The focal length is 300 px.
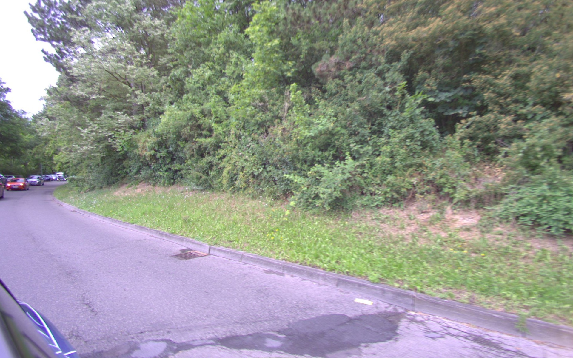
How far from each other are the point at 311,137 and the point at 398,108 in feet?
6.70

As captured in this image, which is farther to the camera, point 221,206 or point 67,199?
point 67,199

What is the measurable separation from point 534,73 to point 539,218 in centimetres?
243

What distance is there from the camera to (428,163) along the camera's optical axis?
610cm

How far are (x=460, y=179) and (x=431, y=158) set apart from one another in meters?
0.68

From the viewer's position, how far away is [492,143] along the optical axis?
6068 millimetres

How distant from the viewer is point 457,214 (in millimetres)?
4893

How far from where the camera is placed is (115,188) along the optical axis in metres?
16.5

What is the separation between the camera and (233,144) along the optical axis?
9454 mm

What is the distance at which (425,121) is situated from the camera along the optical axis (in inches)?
241

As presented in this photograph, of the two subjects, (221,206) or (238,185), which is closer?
(221,206)

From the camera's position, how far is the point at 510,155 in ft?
18.6

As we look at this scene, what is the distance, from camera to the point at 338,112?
6810 mm

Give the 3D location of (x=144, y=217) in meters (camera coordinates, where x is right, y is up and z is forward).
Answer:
(-3.99, -1.11, 8.67)

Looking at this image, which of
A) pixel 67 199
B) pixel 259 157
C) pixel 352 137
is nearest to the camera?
pixel 352 137

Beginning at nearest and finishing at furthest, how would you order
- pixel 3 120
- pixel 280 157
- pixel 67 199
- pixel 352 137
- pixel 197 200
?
pixel 352 137, pixel 280 157, pixel 197 200, pixel 67 199, pixel 3 120

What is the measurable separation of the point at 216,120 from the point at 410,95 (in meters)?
6.15

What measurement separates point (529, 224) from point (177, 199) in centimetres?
924

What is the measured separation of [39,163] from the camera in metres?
75.5

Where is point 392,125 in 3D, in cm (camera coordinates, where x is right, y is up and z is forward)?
(247, 113, 664)

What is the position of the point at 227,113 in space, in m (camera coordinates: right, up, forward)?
(-2.06, 2.37, 11.25)

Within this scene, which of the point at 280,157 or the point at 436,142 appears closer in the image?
the point at 436,142

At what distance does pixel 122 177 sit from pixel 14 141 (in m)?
33.2
